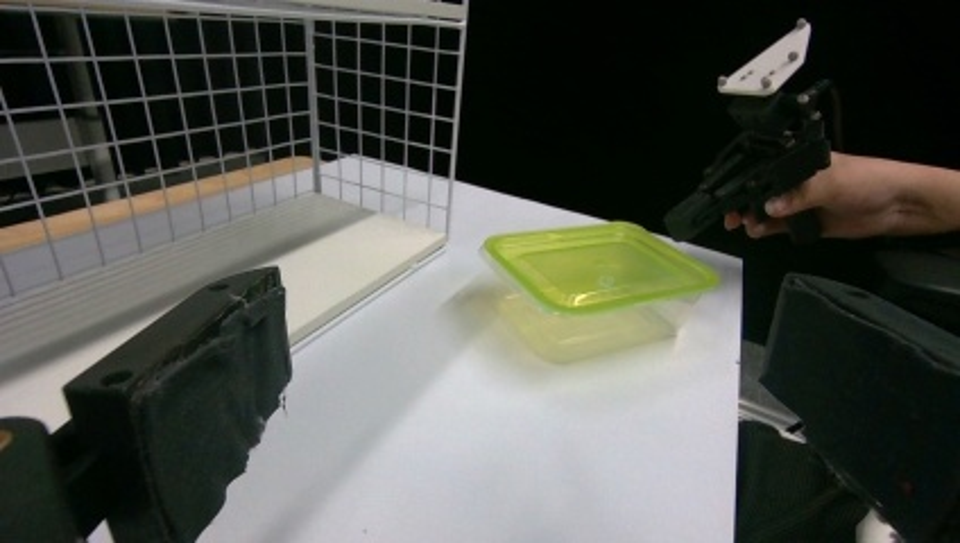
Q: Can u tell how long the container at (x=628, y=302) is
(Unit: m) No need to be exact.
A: 0.16 m or so.
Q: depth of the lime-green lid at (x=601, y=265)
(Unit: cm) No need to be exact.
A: The camera is 37 cm from the lime-green lid at (x=601, y=265).
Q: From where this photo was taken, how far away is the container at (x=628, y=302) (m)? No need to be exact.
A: 0.31 m from the camera.
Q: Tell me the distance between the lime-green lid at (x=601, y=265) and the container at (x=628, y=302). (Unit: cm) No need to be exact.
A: Roughly 7 cm in a straight line.
